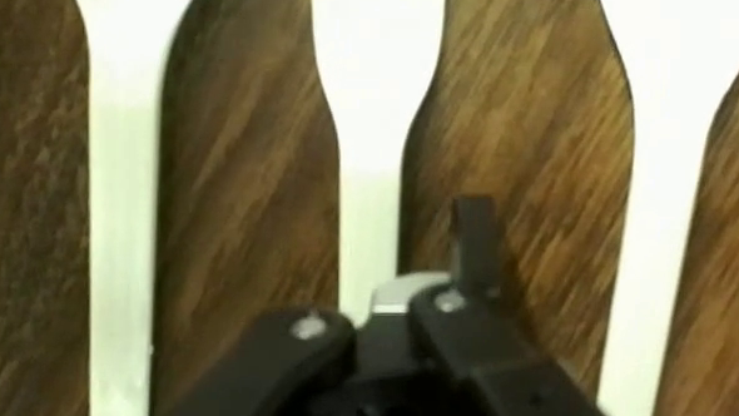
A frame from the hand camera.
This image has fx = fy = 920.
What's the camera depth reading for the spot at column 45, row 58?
Roughly 17.9 cm.
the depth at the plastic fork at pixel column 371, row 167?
That's 16.9 cm.
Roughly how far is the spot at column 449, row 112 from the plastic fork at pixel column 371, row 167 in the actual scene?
Roughly 1.9 cm.
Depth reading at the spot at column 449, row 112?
Its depth is about 17.5 cm.
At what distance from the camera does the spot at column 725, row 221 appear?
I'd estimate 17.5 cm.
